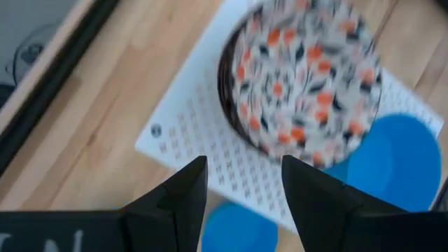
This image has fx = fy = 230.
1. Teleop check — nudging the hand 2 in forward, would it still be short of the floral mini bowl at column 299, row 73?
yes
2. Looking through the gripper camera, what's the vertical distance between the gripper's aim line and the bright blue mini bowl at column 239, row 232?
down: 9.2 in
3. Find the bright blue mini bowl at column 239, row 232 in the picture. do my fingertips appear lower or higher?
higher
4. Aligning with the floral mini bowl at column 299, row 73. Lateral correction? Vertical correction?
right: 1.9 in, up: 1.4 in
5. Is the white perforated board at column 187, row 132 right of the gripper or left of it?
left
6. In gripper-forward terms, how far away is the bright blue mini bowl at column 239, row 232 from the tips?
7.7 in
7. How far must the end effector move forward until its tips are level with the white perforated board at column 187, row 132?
4.1 in
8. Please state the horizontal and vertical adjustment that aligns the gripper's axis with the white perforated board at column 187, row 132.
left: 1.9 in, down: 0.9 in
